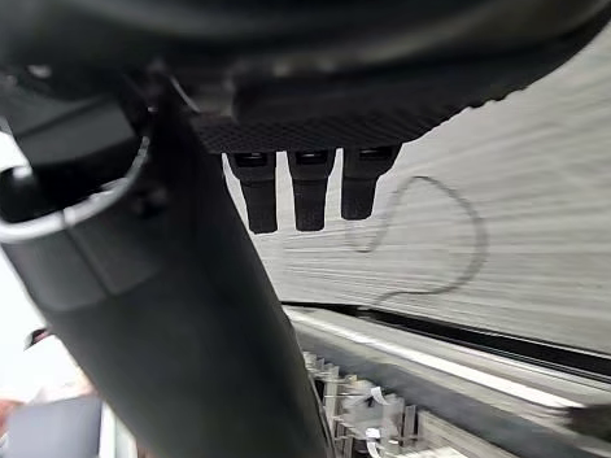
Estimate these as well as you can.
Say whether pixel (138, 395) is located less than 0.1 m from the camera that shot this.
Yes
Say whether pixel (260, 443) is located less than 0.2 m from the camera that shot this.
Yes
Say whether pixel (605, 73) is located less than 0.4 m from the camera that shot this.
No
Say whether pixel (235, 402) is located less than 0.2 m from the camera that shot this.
Yes
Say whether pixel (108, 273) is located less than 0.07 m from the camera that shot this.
Yes
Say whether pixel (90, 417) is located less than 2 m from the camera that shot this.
Yes
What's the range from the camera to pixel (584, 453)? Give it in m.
Approx. 0.16 m
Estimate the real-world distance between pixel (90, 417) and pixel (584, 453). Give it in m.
Approx. 1.12 m
